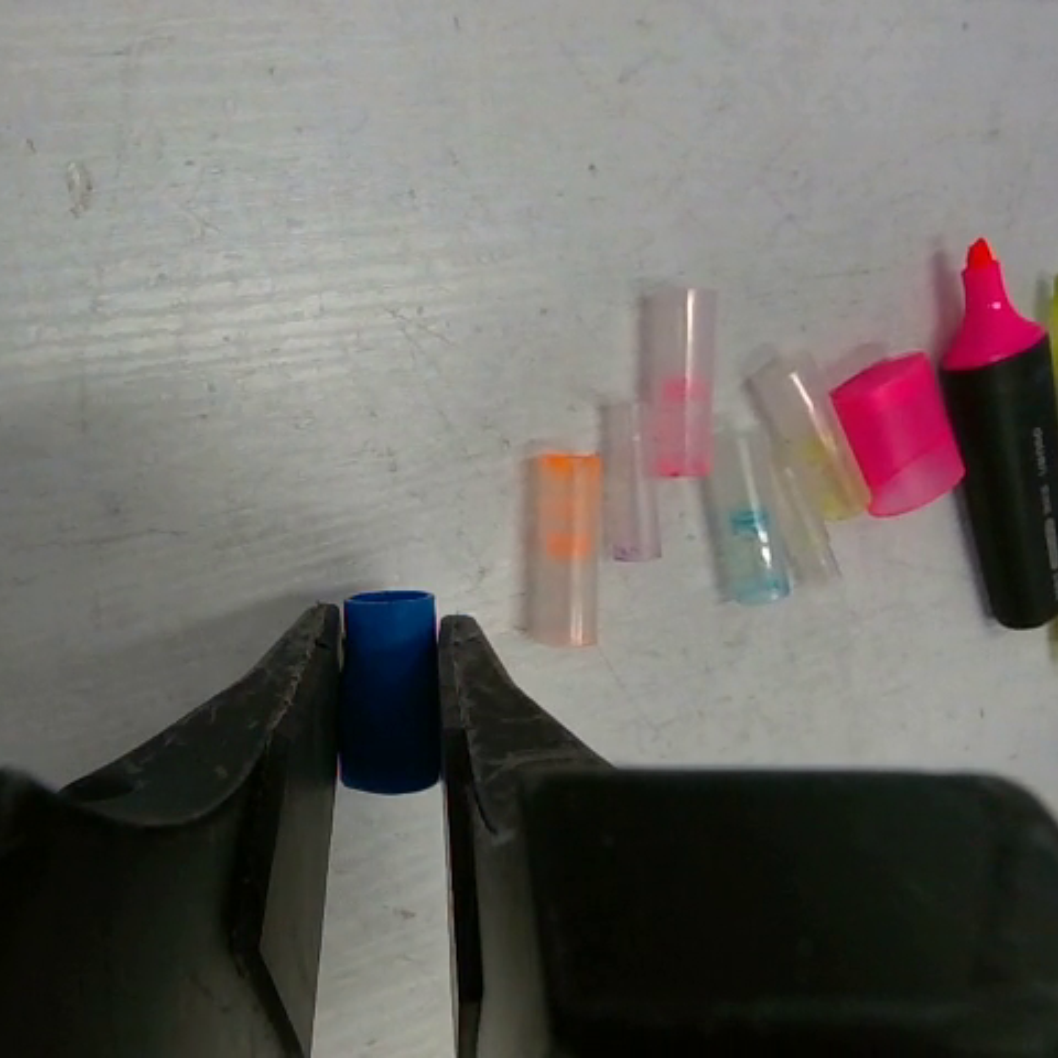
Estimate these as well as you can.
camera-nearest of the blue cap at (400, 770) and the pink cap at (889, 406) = The blue cap
